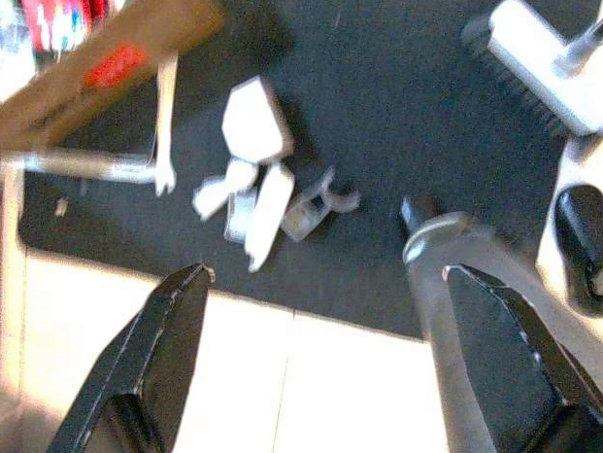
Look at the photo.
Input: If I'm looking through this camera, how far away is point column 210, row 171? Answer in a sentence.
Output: Point column 210, row 171 sits about 683 millimeters away.
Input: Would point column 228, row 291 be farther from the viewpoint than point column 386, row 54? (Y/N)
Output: Y.
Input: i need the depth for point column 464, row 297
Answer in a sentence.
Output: The depth is 105 millimeters.
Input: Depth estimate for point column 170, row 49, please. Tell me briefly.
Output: 646 millimeters or so.
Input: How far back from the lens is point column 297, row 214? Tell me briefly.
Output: Roughly 648 millimeters from the viewpoint.
